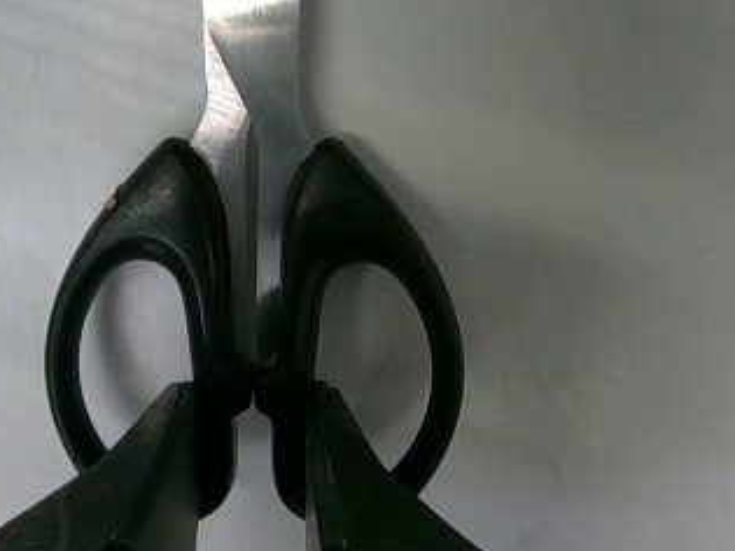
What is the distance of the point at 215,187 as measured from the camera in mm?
140

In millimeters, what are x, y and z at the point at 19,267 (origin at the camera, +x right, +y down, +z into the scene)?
(-58, -1, 147)

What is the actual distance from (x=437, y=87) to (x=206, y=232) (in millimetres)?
41

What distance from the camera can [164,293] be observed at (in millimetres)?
149

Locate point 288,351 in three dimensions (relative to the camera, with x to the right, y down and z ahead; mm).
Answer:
(-13, 12, 144)

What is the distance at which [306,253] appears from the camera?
13.9cm

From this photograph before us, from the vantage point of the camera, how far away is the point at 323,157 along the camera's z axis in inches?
5.42

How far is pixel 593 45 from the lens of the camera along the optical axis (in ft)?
0.446

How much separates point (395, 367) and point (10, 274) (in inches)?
2.60

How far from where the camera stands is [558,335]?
152 millimetres

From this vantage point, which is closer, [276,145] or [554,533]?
[276,145]

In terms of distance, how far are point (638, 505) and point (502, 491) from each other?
2.4cm

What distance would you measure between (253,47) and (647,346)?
7.9 centimetres

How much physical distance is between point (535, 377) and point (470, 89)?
0.049m

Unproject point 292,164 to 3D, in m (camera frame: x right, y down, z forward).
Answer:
(-0.012, -0.017, 0.140)

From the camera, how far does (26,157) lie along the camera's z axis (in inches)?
5.53

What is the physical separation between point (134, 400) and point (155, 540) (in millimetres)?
76

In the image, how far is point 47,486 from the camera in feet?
0.535

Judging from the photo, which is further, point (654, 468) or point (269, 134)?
point (654, 468)

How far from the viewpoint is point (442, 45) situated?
0.135m

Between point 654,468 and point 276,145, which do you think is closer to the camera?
point 276,145
